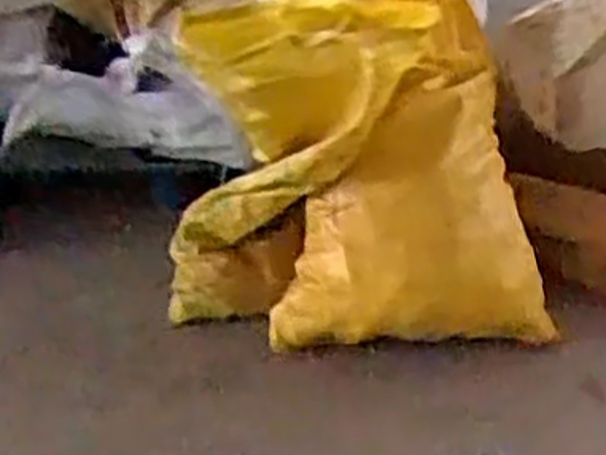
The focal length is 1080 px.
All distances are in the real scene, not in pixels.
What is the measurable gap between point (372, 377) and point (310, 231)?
27.6cm

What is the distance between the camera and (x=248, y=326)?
6.405 feet

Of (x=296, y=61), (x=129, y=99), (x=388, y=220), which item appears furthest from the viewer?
(x=129, y=99)

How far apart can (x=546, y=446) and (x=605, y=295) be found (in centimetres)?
30.0

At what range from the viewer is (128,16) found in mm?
2263

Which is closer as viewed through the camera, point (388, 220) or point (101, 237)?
point (388, 220)

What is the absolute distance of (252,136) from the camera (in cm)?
182.8

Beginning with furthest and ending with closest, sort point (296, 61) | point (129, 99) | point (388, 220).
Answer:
point (129, 99) → point (388, 220) → point (296, 61)

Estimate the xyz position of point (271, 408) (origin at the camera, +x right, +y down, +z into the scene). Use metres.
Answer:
(-0.057, 0.325, 1.941)

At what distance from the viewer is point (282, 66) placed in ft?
5.223

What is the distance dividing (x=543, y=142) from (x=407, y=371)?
49.3cm

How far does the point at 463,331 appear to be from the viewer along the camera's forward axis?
5.958 ft

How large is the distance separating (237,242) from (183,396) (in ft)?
0.980

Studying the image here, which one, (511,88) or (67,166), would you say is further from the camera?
(67,166)

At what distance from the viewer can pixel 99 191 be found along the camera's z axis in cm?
211.4

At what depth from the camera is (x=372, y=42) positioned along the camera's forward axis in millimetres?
1496

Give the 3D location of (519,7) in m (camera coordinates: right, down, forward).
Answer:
(0.369, -0.375, 1.848)

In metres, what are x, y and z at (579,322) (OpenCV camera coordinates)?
(0.487, 0.165, 1.860)

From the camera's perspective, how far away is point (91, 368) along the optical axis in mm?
2034

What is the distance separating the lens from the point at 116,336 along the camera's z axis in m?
2.017

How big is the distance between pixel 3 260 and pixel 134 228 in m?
0.263

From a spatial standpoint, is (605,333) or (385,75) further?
(605,333)

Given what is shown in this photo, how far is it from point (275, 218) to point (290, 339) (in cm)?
20.9
